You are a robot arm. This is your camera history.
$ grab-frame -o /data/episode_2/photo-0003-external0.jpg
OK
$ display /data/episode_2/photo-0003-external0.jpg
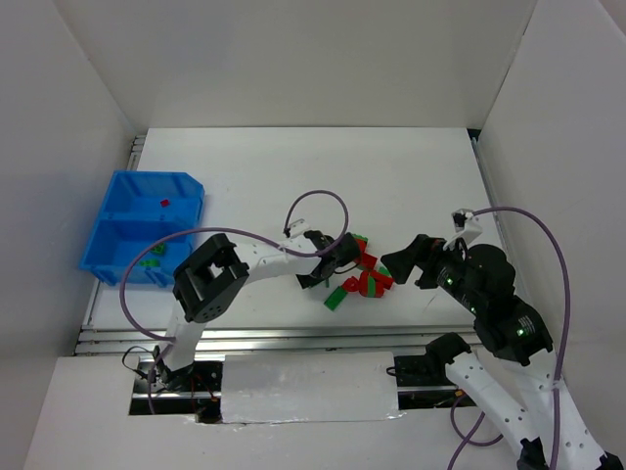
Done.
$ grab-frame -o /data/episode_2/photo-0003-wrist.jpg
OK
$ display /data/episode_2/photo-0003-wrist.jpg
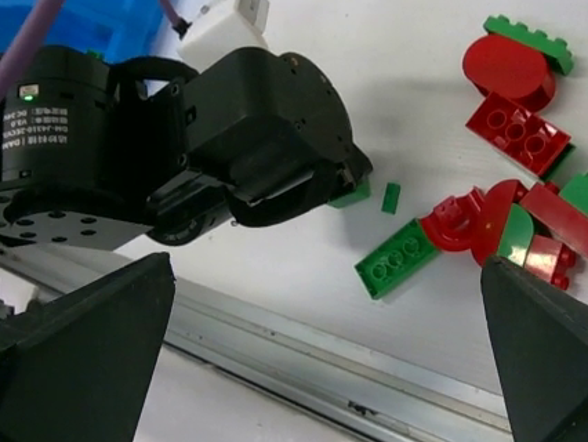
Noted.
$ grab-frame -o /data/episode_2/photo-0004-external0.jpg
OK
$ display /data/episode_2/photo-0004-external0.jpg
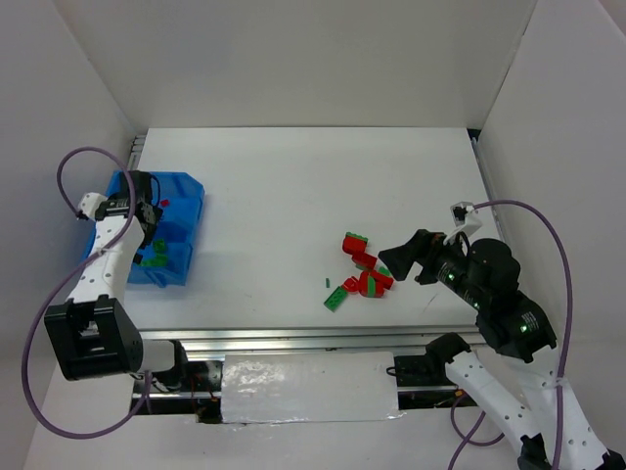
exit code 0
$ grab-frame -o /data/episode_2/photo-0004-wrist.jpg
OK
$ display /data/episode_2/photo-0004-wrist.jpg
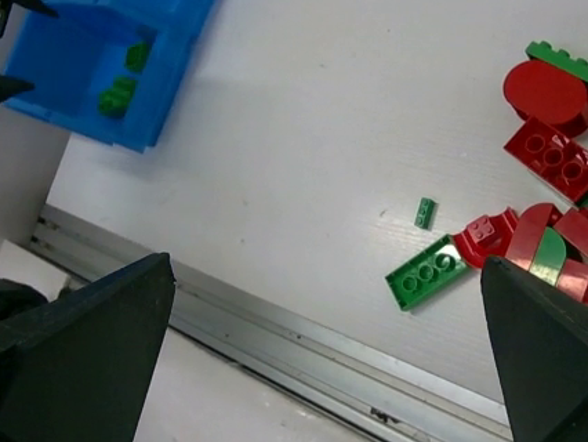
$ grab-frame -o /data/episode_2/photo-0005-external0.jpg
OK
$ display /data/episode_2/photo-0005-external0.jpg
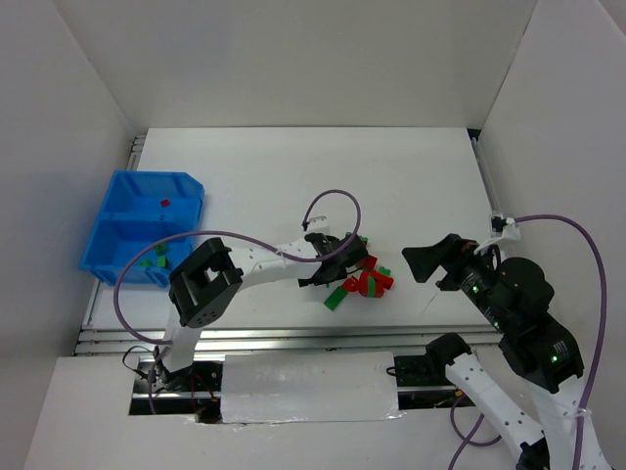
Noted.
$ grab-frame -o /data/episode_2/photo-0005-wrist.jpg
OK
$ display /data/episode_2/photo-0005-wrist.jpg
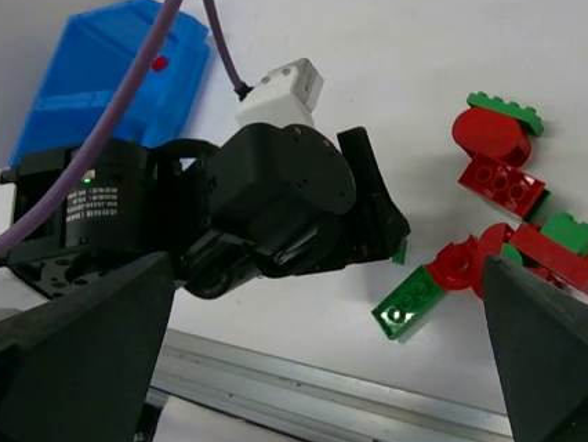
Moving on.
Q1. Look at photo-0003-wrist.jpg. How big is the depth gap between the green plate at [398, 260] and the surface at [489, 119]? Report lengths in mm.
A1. Around 57 millimeters

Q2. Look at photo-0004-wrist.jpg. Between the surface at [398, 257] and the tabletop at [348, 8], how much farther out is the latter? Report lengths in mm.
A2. Around 96 millimeters

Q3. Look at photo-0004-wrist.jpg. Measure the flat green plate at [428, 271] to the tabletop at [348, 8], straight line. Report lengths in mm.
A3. Around 288 millimeters

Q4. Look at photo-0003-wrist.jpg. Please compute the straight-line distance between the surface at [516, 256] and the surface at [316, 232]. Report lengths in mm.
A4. Around 183 millimeters

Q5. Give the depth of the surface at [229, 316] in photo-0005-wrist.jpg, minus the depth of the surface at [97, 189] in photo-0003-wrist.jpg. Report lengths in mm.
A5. 380 millimeters

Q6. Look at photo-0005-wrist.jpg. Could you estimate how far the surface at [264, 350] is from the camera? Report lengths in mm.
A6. Around 560 millimeters

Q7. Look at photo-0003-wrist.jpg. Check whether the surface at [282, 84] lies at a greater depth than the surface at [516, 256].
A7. No

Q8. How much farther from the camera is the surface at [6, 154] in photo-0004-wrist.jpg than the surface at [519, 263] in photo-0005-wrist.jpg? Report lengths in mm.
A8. 426 millimeters

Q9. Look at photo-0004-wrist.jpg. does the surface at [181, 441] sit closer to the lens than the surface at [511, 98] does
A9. No

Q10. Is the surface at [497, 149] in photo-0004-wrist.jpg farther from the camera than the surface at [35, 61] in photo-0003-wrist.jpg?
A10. Yes

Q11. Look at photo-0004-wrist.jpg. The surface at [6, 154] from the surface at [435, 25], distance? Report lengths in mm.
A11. Around 647 millimeters

